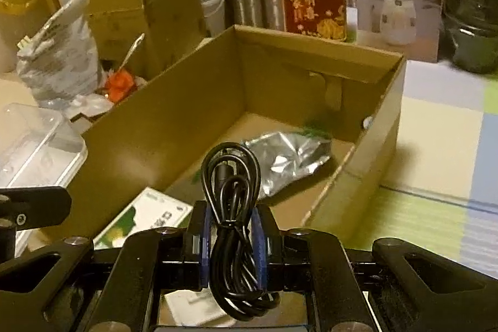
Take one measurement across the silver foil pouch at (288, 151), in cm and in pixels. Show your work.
Actual size ≈ 5.7 cm
Edges: (282, 131), (299, 181)
Apparent size = √((299 − 282)² + (181 − 131)²) = 53 px
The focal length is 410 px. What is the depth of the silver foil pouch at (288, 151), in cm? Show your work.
Depth = focal length × actual size ÷ apparent size = 410 × 5.7 ÷ 53 = 44.1 cm
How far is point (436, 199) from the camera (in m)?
0.385
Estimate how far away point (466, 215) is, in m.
0.359
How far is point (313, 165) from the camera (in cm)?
42.2
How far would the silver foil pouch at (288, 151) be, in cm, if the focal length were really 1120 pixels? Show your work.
Depth = focal length × actual size ÷ apparent size = 1120 × 5.7 ÷ 53 = 120.5 cm
